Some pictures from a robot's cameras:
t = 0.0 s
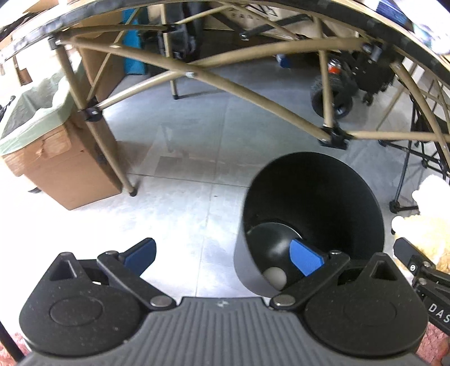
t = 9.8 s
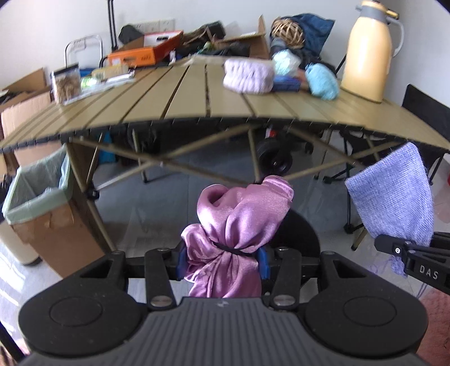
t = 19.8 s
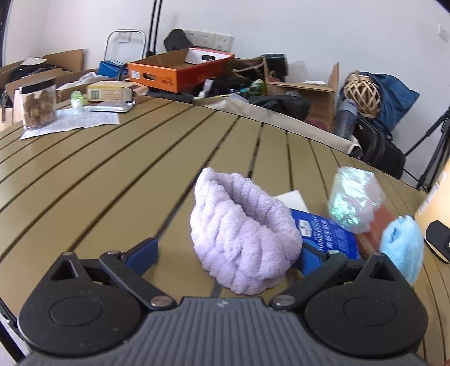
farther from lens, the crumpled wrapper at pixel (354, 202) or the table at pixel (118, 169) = table
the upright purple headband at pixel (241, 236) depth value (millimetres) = 118
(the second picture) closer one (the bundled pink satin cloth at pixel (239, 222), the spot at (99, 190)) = bundled pink satin cloth at pixel (239, 222)
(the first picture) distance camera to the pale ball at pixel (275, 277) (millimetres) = 431
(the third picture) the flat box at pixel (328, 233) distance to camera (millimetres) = 172
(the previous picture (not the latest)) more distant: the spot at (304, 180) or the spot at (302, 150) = spot at (302, 150)
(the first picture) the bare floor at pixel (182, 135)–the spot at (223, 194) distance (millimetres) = 250
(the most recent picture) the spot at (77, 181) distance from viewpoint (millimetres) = 198
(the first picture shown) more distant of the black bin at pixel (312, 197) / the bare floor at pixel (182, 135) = bare floor
